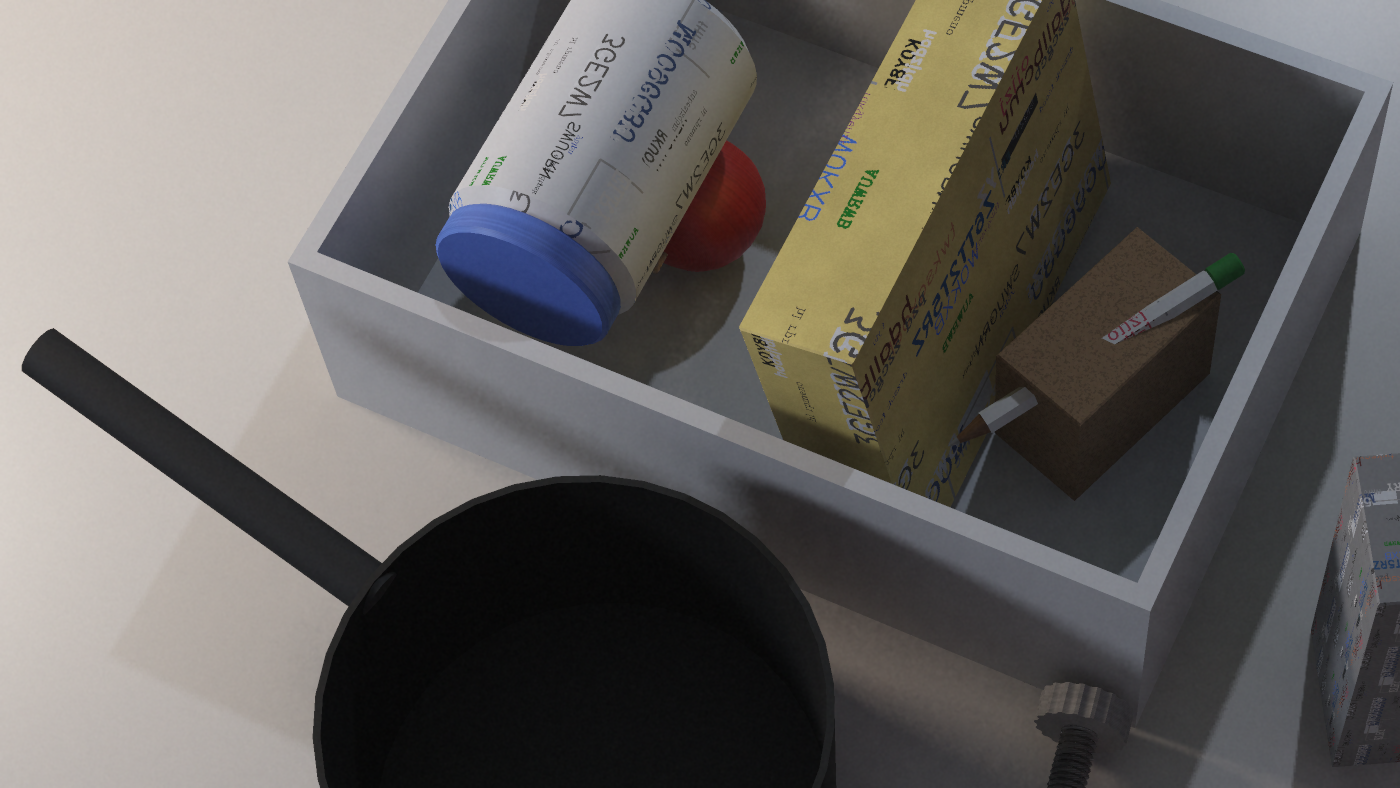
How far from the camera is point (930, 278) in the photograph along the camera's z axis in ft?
4.171

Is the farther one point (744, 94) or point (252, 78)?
point (252, 78)

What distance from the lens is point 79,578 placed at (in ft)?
4.581

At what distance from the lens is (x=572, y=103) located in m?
1.313

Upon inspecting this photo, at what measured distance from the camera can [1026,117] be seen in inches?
51.83

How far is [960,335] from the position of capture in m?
1.321

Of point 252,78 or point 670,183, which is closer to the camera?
point 670,183

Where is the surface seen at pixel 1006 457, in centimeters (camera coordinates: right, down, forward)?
(13.2, 2.7, 138.8)

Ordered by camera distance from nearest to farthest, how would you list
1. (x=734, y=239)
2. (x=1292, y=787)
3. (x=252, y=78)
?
(x=1292, y=787) → (x=734, y=239) → (x=252, y=78)

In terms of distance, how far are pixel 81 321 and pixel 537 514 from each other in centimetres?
28.2

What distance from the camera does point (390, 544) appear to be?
1393 millimetres

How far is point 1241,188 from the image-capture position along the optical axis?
142.9 centimetres

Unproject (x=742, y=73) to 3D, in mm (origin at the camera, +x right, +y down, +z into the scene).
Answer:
(18, -135, 1352)

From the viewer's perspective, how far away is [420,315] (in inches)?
51.43

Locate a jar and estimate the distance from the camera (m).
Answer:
(595, 164), 1.301 m

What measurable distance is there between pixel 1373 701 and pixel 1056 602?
0.129m

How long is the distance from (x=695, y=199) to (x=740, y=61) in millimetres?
72

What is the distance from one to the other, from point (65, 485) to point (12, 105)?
0.205 metres
